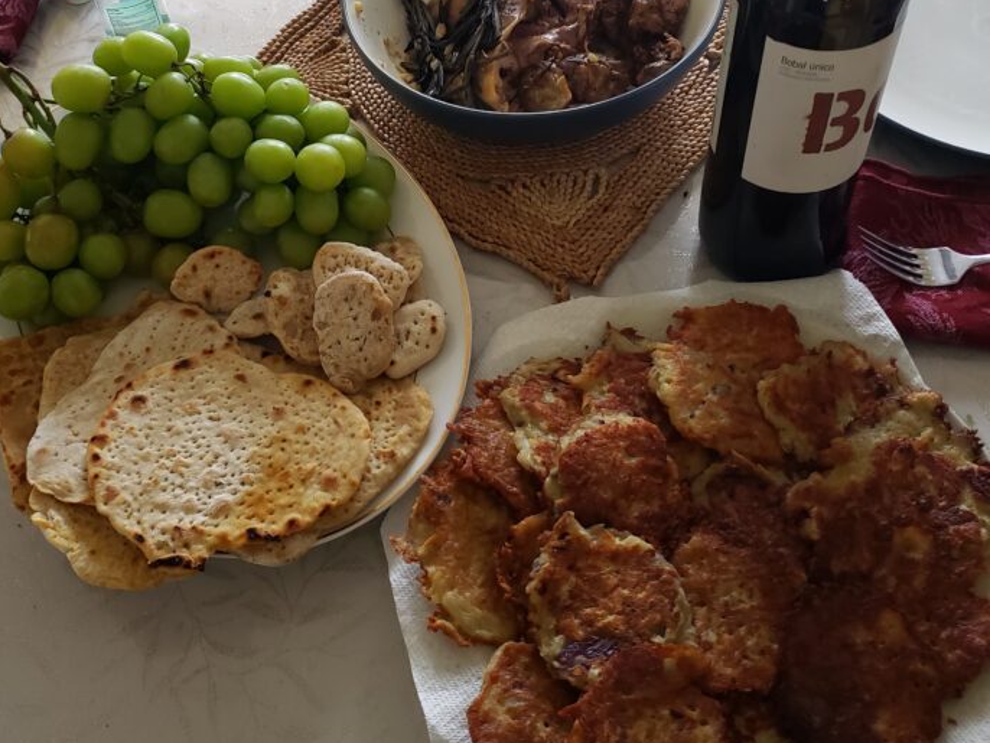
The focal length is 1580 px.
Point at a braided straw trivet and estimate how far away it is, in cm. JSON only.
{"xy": [523, 181], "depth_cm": 89.8}
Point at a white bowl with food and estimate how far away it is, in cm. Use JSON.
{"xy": [539, 22], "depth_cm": 92.5}
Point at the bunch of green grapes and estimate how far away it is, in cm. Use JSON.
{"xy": [162, 175], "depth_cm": 85.4}
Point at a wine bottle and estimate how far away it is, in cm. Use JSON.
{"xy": [814, 20], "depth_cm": 69.8}
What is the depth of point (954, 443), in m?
0.720
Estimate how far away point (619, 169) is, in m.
0.900
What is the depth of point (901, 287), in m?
0.810
